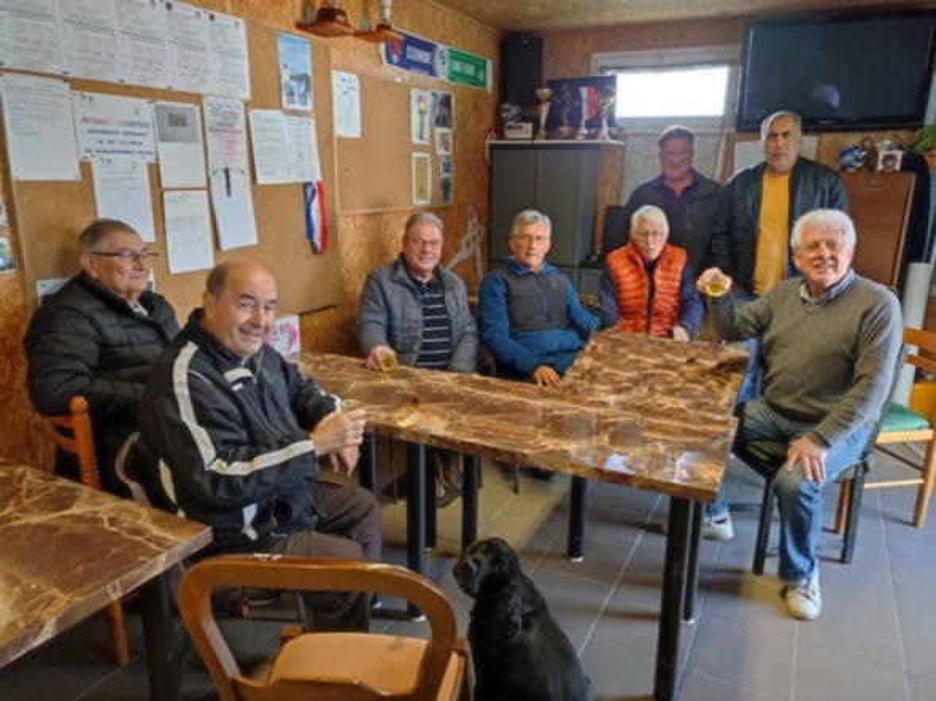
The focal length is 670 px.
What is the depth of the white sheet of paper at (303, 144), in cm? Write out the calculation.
Edges: (298, 115), (306, 182)
Physical size ≈ 32.6 cm
Size in the image = √((306 - 298)² + (182 - 115)²) = 67 px
Depth = focal length × physical size / size in the image = 670 × 32.6 / 67 = 326.0 cm
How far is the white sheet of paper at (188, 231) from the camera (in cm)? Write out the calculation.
Edges: (185, 190), (191, 272)
Physical size ≈ 33.0 cm
Size in the image = √((191 - 185)² + (272 - 190)²) = 82 px
Depth = focal length × physical size / size in the image = 670 × 33.0 / 82 = 269.6 cm
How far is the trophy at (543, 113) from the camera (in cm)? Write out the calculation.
Edges: (544, 86), (544, 139)
Physical size ≈ 37.5 cm
Size in the image = 139 - 86 = 53 px
Depth = focal length × physical size / size in the image = 670 × 37.5 / 53 = 474.1 cm
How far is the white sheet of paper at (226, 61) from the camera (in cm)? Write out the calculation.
Edges: (228, 15), (230, 98)
Physical size ≈ 34.4 cm
Size in the image = √((230 - 228)² + (98 - 15)²) = 83 px
Depth = focal length × physical size / size in the image = 670 × 34.4 / 83 = 277.7 cm
